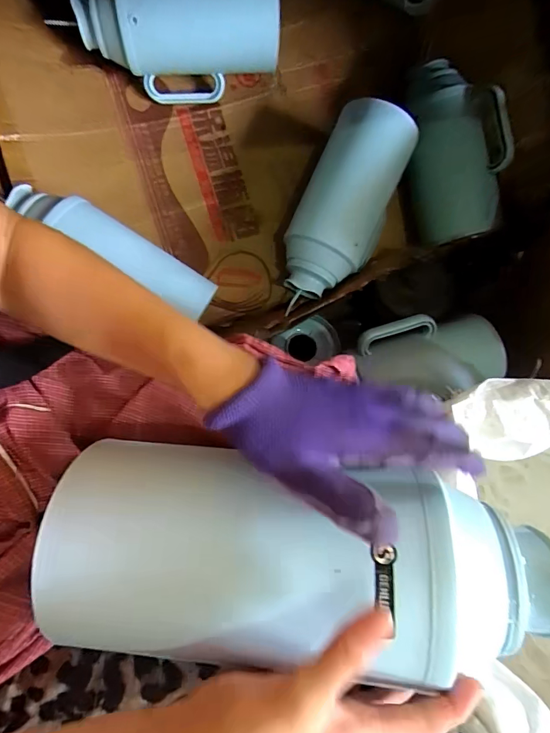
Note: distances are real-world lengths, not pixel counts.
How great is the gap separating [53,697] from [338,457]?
0.299 m

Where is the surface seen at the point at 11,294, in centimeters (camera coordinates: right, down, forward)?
(-19.9, -5.5, 30.4)

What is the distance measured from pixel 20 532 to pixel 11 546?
0.012 meters

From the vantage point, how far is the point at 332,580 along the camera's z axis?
245 millimetres

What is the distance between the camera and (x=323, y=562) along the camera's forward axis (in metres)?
0.249

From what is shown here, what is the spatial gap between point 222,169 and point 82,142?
259mm

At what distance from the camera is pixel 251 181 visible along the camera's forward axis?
2.738 ft

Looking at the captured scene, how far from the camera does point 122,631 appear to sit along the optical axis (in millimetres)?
267

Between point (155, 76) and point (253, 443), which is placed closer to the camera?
point (253, 443)

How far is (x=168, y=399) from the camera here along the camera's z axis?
0.382 meters

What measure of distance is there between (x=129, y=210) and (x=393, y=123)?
0.496 m

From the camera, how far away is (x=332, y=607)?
0.239m

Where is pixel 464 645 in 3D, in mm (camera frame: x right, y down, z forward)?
(121, 179, 261)

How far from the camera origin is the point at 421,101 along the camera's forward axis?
0.761 metres

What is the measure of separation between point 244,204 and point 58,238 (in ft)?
1.820

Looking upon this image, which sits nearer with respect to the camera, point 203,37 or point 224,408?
point 224,408

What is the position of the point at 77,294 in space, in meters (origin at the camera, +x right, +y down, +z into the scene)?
(-0.141, -0.052, 0.287)

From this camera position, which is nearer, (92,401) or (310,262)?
(92,401)

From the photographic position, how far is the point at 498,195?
76.2 centimetres

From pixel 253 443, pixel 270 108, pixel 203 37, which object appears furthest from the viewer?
pixel 270 108

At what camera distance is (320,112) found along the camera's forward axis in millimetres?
801

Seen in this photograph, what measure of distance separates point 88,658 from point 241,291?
643 millimetres

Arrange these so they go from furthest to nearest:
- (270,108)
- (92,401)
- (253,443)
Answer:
(270,108)
(92,401)
(253,443)
